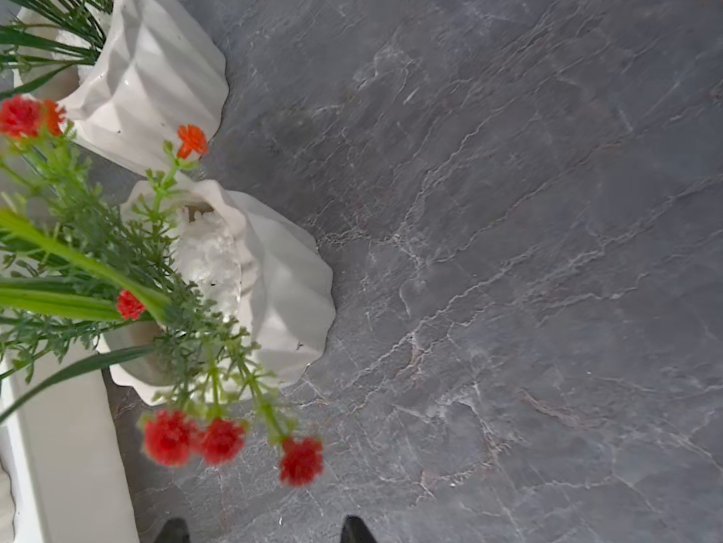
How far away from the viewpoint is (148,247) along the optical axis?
0.129 meters

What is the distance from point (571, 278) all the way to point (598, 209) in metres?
0.026

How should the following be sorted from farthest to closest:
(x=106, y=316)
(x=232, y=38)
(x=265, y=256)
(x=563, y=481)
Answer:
1. (x=232, y=38)
2. (x=563, y=481)
3. (x=265, y=256)
4. (x=106, y=316)

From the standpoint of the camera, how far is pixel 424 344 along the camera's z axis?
20.5 cm

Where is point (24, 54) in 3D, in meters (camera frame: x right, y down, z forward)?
(-0.153, -0.093, 0.178)

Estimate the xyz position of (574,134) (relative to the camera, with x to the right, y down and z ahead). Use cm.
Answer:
(8.2, -5.0, 20.4)

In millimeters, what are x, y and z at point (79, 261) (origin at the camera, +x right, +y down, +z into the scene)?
(-71, -3, 98)

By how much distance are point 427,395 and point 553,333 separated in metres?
0.054

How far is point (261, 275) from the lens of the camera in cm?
15.7

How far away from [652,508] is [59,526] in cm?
23.5

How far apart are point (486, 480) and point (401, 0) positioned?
21.1 centimetres

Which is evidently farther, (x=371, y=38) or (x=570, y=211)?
(x=371, y=38)

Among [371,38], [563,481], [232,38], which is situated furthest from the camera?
[232,38]

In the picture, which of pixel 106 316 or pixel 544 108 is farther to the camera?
pixel 544 108

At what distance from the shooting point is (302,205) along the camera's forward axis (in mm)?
232

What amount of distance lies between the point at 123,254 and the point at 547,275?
0.533 feet

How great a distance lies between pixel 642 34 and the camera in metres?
0.204

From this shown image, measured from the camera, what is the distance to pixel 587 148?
202 mm

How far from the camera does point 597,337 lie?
189 mm

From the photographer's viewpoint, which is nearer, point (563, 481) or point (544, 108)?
point (563, 481)

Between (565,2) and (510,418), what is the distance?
162mm

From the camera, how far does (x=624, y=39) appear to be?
0.672ft

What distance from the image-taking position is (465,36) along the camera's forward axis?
8.75 inches
